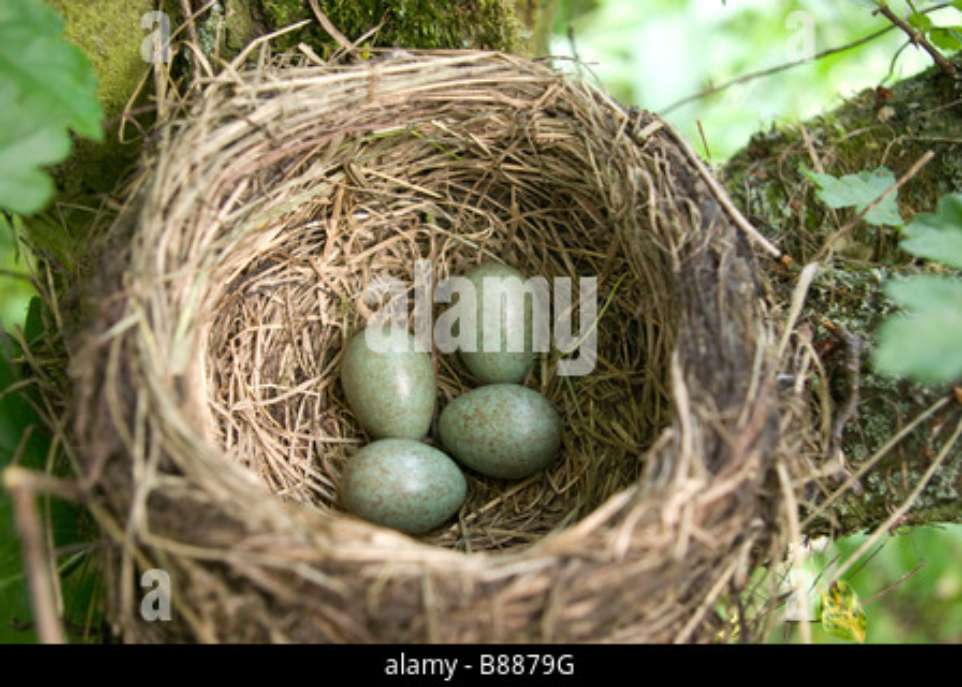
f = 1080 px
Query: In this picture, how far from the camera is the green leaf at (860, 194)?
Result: 250mm
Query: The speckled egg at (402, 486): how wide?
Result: 21mm
